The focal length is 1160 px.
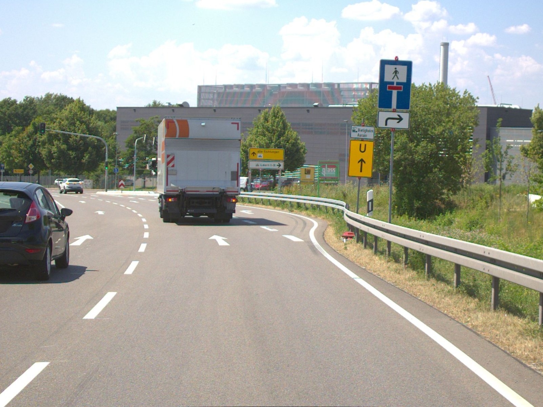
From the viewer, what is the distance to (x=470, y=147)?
2441 inches

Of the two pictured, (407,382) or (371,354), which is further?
(371,354)

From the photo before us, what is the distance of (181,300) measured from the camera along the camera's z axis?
576 inches

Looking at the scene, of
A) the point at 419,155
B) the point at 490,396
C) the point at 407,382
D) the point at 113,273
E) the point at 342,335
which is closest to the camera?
the point at 490,396

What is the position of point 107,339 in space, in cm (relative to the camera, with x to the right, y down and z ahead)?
(-155, 128, 1105)

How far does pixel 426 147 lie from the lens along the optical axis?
203 feet

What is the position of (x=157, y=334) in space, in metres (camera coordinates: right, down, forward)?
(-1.12, 1.28, 11.45)

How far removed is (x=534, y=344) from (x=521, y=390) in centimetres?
233

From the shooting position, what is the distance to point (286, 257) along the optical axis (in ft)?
74.1

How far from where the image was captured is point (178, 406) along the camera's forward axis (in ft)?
25.9

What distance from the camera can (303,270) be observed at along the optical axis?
19.4 meters

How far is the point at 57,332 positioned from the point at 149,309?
2153mm

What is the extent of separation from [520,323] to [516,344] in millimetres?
1613

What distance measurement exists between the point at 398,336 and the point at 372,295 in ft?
12.8

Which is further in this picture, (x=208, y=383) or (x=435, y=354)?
(x=435, y=354)

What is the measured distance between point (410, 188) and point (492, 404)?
57.8 meters

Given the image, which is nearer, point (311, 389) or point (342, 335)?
point (311, 389)

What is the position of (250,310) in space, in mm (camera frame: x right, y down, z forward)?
(-246, 1241, 13636)

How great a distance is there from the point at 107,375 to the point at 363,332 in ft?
10.9

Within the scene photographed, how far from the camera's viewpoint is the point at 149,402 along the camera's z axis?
7.99 metres

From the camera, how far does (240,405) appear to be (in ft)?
26.0

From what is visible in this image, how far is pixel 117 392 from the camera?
838 cm

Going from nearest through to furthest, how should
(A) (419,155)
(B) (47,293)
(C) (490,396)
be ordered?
(C) (490,396), (B) (47,293), (A) (419,155)
